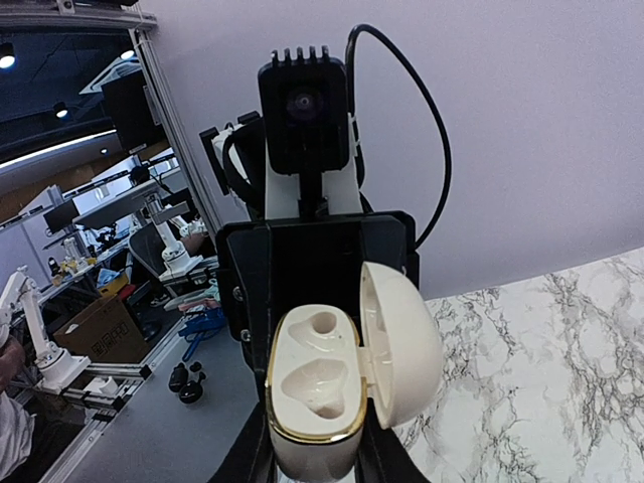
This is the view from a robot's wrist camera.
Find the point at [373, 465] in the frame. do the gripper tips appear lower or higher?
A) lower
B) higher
B

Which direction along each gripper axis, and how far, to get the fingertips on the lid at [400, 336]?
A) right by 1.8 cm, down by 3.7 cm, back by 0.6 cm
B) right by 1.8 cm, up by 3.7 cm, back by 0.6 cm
B

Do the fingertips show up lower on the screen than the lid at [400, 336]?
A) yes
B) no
A

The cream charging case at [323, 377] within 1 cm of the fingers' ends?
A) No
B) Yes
A

